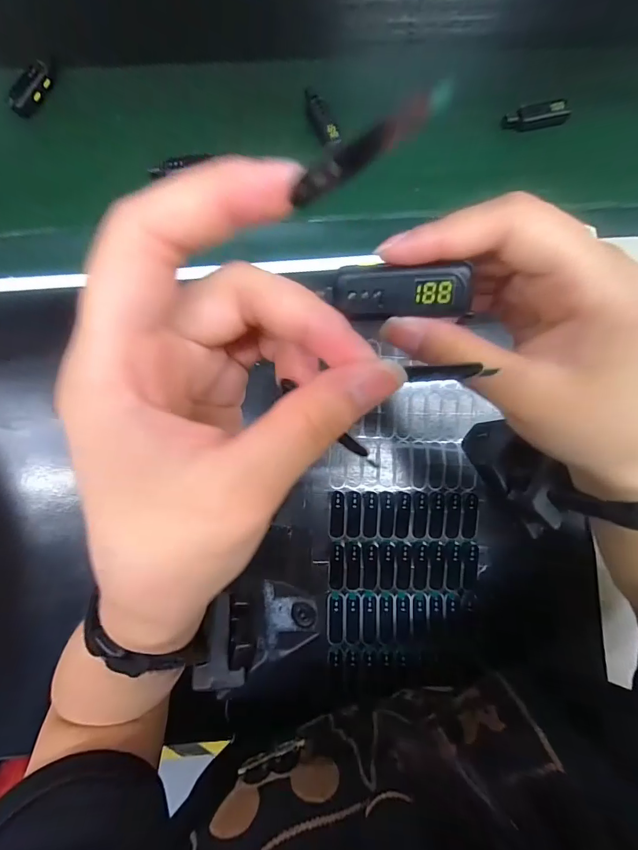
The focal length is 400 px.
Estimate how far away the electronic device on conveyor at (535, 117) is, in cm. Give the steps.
Endpoints: (500, 124), (571, 110)
True size ≈ 6.2 cm
Size in pixels = √((571 - 500)² + (124 - 110)²) = 72 px
Depth = focal length × true size / size in pixels = 400 × 6.2 / 72 = 34.4 cm
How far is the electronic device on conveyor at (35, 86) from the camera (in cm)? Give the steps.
Endpoints: (51, 61), (14, 113)
True size ≈ 5.3 cm
Size in pixels = √((51 - 14)² + (113 - 61)²) = 64 px
Depth = focal length × true size / size in pixels = 400 × 5.3 / 64 = 33.1 cm
